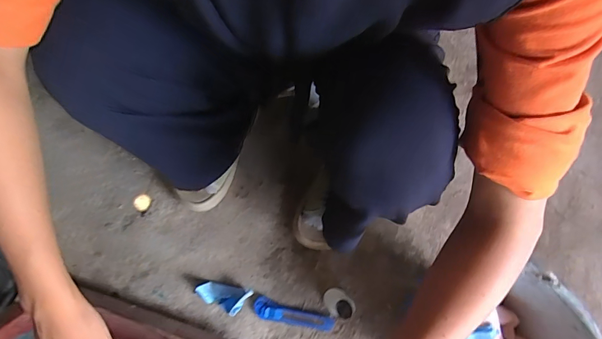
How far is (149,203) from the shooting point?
2.190 feet

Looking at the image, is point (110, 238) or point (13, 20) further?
point (110, 238)

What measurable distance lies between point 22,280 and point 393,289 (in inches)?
20.60

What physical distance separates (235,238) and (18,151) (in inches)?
15.34

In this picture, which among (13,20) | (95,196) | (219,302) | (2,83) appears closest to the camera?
(13,20)

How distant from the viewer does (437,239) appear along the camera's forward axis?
2.128ft

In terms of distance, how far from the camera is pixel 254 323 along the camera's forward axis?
24.08 inches

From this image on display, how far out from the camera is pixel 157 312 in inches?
24.22

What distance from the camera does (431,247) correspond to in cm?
64.6

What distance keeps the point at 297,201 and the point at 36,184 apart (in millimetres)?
413

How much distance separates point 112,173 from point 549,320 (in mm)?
756

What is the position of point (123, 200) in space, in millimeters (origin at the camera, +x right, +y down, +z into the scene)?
(-326, 56, 668)

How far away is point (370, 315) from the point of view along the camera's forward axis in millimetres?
621

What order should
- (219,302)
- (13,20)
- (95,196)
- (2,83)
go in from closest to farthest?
(13,20) < (2,83) < (219,302) < (95,196)

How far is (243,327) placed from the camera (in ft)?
1.996

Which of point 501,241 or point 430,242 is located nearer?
point 501,241

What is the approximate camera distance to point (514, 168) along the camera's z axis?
255 millimetres

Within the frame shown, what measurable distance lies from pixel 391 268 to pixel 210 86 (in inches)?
17.14

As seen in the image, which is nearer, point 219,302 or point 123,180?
point 219,302

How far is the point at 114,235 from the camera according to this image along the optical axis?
2.144ft

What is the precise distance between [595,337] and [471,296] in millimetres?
325

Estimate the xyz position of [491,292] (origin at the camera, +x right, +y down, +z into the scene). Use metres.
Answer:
(0.151, 0.098, 0.289)

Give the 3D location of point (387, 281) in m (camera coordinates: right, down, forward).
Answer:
(0.151, 0.194, 0.634)
